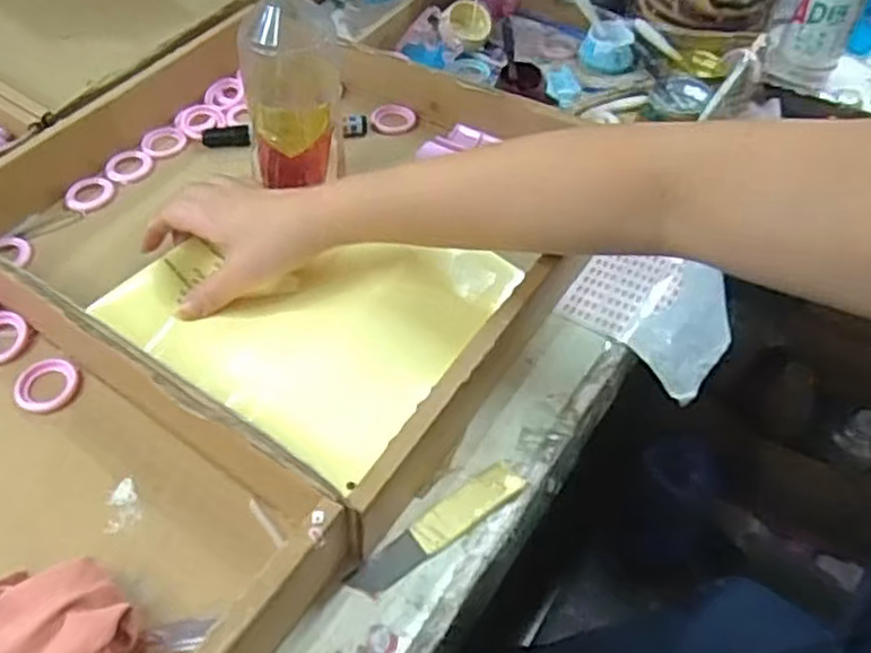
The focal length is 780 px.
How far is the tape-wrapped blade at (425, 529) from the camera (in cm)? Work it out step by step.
Edges: (354, 589), (516, 471)
True size ≈ 10.5 cm
Apparent size = √((516 − 354)² + (589 − 471)²) = 200 px
Depth = focal length × true size ÷ apparent size = 780 × 10.5 ÷ 200 = 41.0 cm
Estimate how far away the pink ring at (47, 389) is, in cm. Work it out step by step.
Edges: (14, 386), (81, 386)
True size ≈ 4.1 cm
Apparent size = 81 − 14 = 67 px
Depth = focal length × true size ÷ apparent size = 780 × 4.1 ÷ 67 = 47.7 cm
